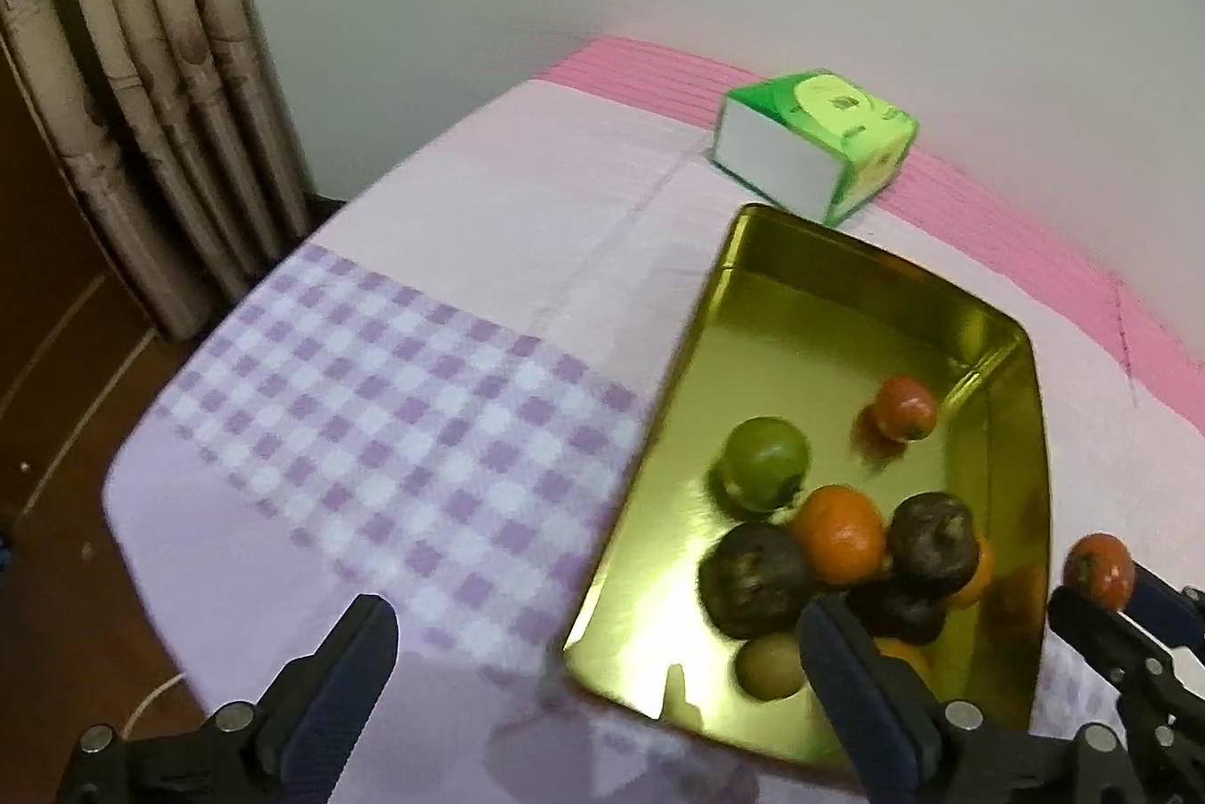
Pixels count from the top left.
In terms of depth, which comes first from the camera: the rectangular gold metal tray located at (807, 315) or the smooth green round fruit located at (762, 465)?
The smooth green round fruit
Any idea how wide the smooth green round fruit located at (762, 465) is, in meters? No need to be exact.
0.03 m
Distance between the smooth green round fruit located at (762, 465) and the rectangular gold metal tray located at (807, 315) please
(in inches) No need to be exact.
5 in
